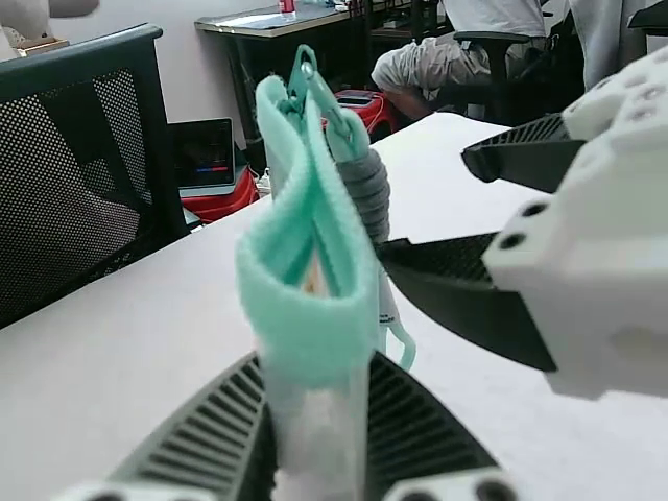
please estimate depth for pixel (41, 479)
278 millimetres
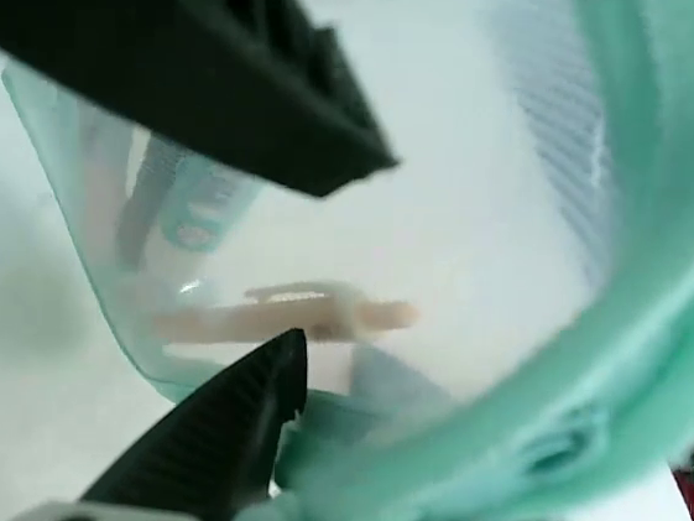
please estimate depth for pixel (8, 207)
238 millimetres
